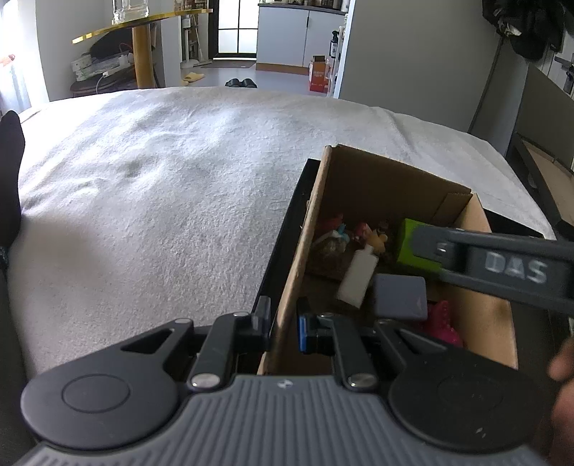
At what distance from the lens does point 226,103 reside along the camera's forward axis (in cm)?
54.1

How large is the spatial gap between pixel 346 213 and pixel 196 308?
0.536 ft

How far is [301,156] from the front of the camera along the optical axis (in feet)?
1.303

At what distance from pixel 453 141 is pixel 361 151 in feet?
1.590

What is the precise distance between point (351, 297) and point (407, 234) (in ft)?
0.263

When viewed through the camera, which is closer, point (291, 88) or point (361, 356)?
point (361, 356)

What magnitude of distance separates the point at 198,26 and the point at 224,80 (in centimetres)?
110.6

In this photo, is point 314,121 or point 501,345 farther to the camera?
point 314,121

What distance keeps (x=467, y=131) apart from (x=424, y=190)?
5.519ft

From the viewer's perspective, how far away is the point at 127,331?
18.8 cm

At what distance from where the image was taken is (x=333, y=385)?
5.7 cm

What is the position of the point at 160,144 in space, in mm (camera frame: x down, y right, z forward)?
(-160, -208, 399)

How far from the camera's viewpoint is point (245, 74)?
85.91 inches

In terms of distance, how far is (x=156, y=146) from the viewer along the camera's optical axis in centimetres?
39.3

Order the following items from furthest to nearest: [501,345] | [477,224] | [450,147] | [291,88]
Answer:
[291,88] → [450,147] → [477,224] → [501,345]

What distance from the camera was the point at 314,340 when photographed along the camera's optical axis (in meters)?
0.094

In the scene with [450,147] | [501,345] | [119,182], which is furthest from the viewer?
[450,147]

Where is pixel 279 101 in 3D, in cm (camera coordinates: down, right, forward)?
(-31.6, -0.9, 56.0)

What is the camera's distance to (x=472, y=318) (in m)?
0.161

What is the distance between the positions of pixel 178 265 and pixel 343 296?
150 mm

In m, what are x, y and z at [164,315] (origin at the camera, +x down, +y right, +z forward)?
(0.065, -0.100, 0.201)

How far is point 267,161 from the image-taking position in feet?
1.218

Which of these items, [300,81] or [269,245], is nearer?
[269,245]
